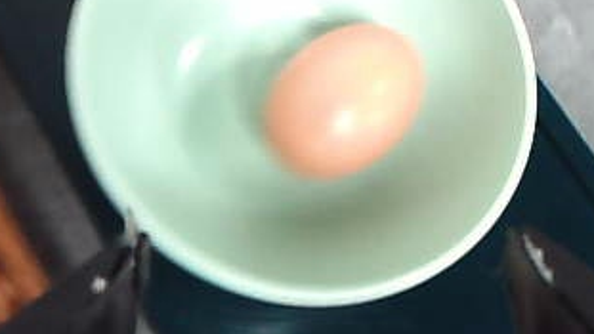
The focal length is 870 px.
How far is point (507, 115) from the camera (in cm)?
26.7
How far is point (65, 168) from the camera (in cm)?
28.2
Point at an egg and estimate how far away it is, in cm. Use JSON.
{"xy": [346, 98], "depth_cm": 27.7}
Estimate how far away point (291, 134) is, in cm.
28.1
